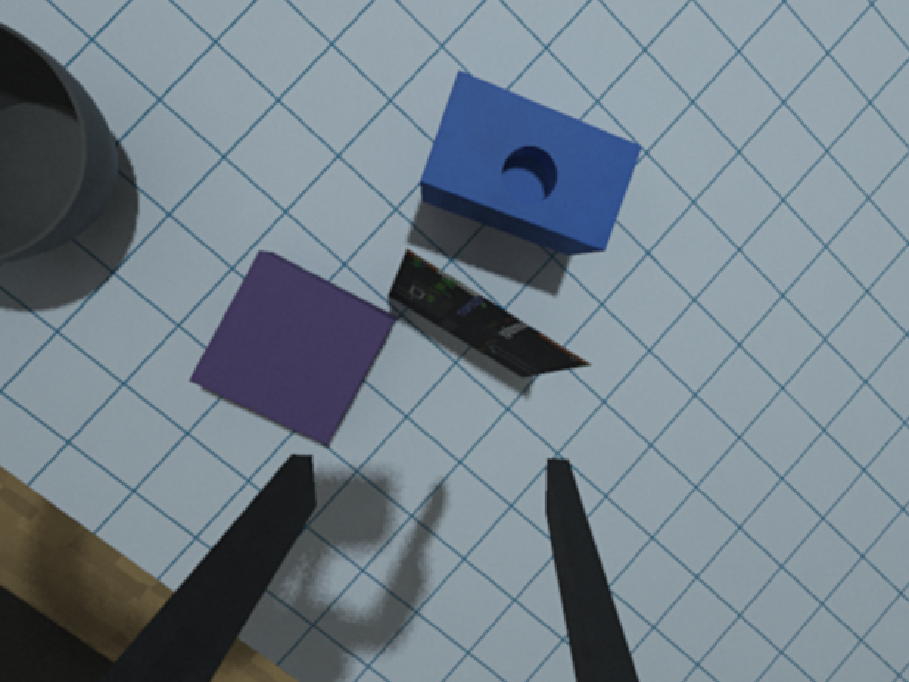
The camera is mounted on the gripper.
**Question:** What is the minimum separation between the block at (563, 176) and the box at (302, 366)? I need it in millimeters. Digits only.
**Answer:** 71

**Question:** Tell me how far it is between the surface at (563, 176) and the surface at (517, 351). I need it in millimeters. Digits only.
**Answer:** 97

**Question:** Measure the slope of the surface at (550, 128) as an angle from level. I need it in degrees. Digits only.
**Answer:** 0

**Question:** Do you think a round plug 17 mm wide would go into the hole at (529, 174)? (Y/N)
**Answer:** Y

